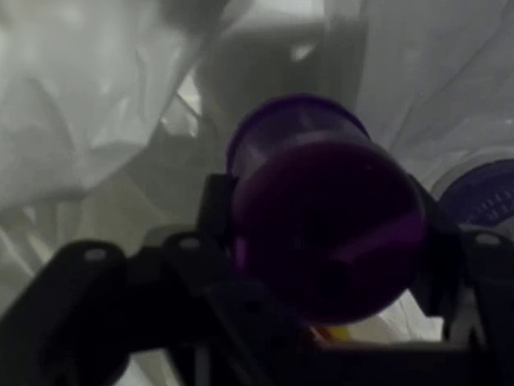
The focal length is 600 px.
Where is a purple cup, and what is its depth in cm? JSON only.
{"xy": [329, 214], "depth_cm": 13.5}
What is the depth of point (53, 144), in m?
0.122
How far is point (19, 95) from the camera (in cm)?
12.3
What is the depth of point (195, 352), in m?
0.118
